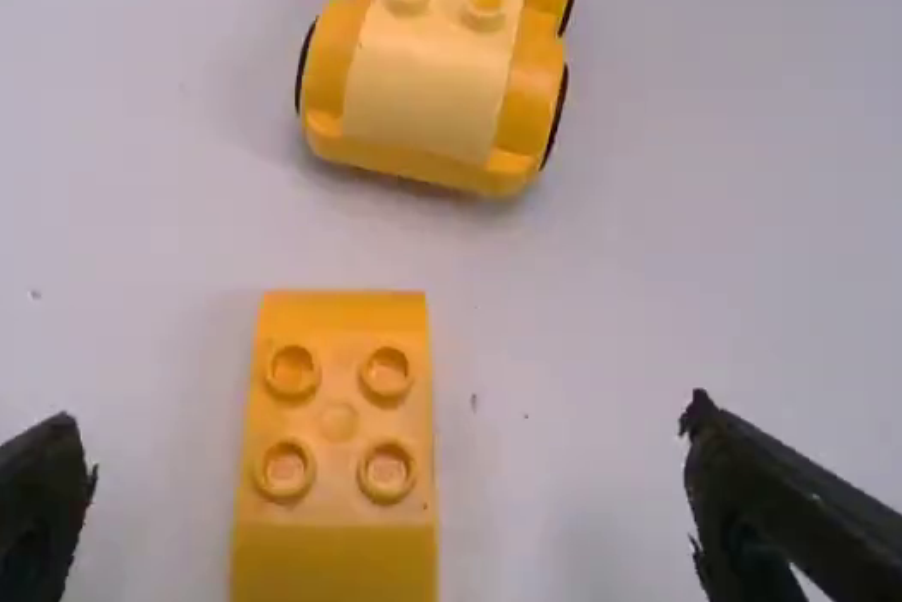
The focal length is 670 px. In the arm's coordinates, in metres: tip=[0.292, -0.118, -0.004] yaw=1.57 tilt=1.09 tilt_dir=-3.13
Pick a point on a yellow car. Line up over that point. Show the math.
Yellow car: pixel (424, 95)
Where the gripper would land: (390, 473)
Error right in the picture ≈ 0.008 m
Error up in the picture ≈ 0.072 m
Picture right, in the arm's axes = (cos(yaw), sin(yaw)) = (cos(1.57), sin(1.57)) = (0.001, 1.000)
Picture up, in the arm's axes = (-sin(yaw), cos(yaw)) = (-1.000, 0.001)
Move = error right × picture right + error up × picture up = 0.008 × (0.001, 1.000) + 0.072 × (-1.000, 0.001) = (-0.072, 0.008) m
Target = tip + move = (0.292, -0.118) + (-0.072, 0.008) = (0.220, -0.110) m
Length of the move = √((-0.072)² + 0.008²) = 0.072 m
Lined up before moving (within 0.02 m)? 0.072 ≥ 0.02, so no
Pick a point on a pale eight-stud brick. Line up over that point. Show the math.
Pale eight-stud brick: pixel (443, 47)
Where the gripper would land: (390, 473)
Error right in the picture ≈ 0.012 m
Error up in the picture ≈ 0.082 m
Picture right, in the arm's axes = (cos(yaw), sin(yaw)) = (cos(1.57), sin(1.57)) = (0.001, 1.000)
Picture up, in the arm's axes = (-sin(yaw), cos(yaw)) = (-1.000, 0.001)
Move = error right × picture right + error up × picture up = 0.012 × (0.001, 1.000) + 0.082 × (-1.000, 0.001) = (-0.082, 0.012) m
Target = tip + move = (0.292, -0.118) + (-0.082, 0.012) = (0.210, -0.106) m
Length of the move = √((-0.082)² + 0.012²) = 0.083 m
Lined up before moving (within 0.02 m)? 0.083 ≥ 0.02, so no
